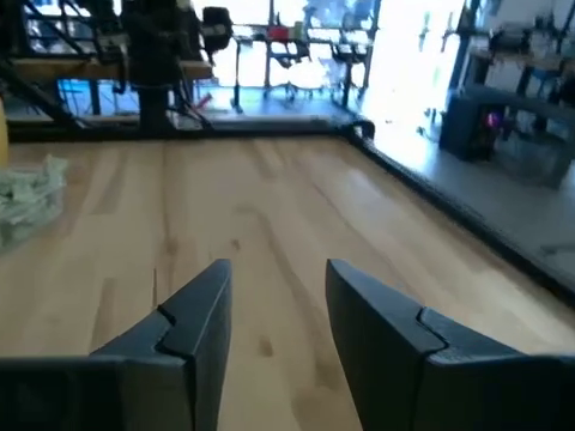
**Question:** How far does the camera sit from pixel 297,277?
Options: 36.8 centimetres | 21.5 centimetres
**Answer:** 36.8 centimetres

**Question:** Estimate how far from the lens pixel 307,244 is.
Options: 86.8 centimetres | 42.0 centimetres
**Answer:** 42.0 centimetres

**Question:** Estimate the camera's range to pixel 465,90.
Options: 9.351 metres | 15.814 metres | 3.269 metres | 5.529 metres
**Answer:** 3.269 metres

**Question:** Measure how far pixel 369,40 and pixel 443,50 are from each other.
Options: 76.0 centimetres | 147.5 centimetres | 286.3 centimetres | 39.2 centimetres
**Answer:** 76.0 centimetres

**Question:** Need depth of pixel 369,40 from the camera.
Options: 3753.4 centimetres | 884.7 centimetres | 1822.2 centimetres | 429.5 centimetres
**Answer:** 429.5 centimetres

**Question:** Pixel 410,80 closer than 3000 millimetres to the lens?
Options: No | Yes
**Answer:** No

